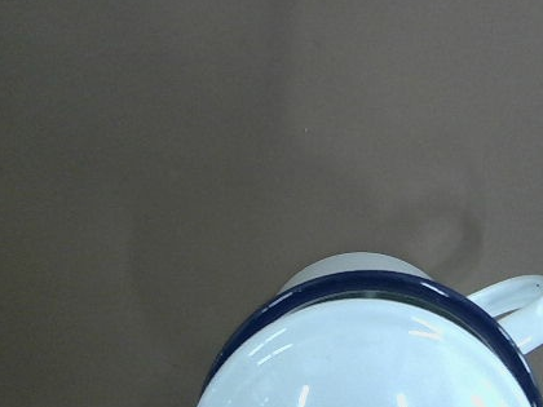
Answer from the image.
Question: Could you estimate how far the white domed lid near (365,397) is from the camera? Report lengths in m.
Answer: 0.142 m

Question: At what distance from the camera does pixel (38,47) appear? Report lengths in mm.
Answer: 296 mm

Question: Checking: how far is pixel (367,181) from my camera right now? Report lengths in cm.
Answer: 28.2 cm

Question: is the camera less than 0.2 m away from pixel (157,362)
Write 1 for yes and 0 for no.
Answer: 0

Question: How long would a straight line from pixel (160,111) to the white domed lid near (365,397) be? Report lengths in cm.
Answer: 18.9 cm

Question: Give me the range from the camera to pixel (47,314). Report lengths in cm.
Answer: 30.1 cm

